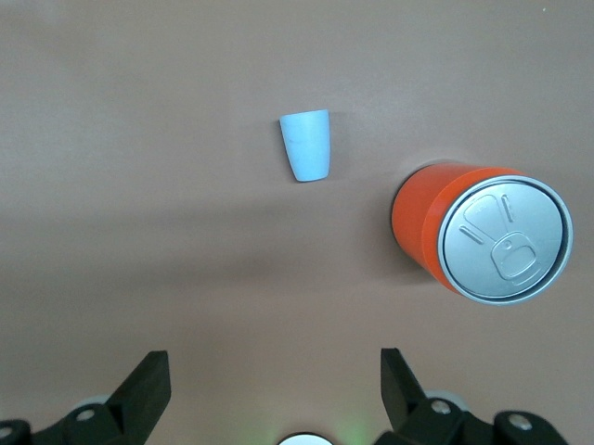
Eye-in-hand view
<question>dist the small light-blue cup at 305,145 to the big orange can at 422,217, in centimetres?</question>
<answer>20.5</answer>
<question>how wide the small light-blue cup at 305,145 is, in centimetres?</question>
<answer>7.2</answer>
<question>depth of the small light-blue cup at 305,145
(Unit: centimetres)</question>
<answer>55.3</answer>
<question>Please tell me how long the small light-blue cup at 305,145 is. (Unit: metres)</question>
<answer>0.110</answer>
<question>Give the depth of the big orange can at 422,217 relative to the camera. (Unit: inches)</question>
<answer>19.1</answer>
